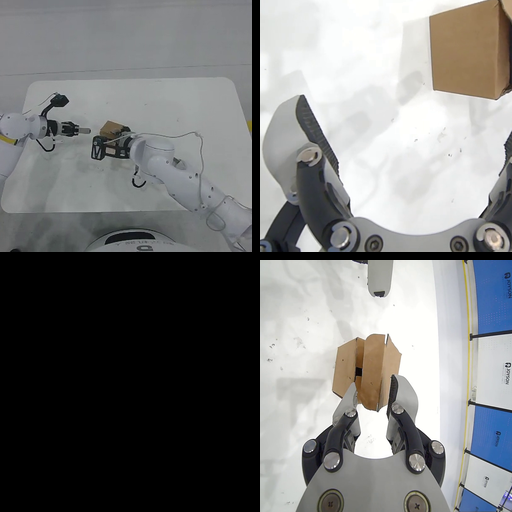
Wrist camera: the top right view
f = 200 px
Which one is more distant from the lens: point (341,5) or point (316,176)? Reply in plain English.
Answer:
The farther one is point (341,5).
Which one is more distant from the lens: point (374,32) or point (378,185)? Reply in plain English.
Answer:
The farther one is point (378,185).
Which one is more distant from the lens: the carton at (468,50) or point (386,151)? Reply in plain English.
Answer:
The farther one is point (386,151).
